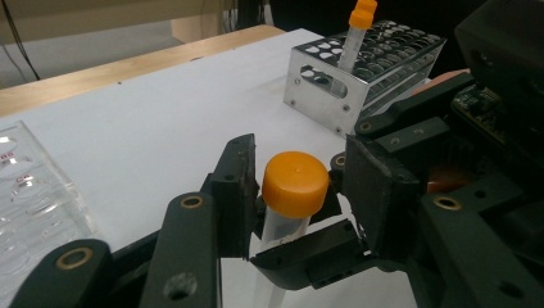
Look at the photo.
Input: If I'm looking through this camera, how far away is the orange screw cap seen at (295, 185) in millimetres?
Output: Looks like 91 millimetres.
Input: Which one's nearer, the spot at (366, 39) or the spot at (447, 208)?
Output: The spot at (447, 208) sits closer.
Input: From the camera's point of view, which is nearer: the spot at (104, 208) or the spot at (540, 172)?
Output: Going with the spot at (540, 172).
Input: Estimate depth: the spot at (421, 262). Answer in millimetres.
Output: 70 millimetres, roughly.
Input: Report the depth value at the spot at (445, 81). Answer in millimetres.
Output: It's about 129 millimetres away.
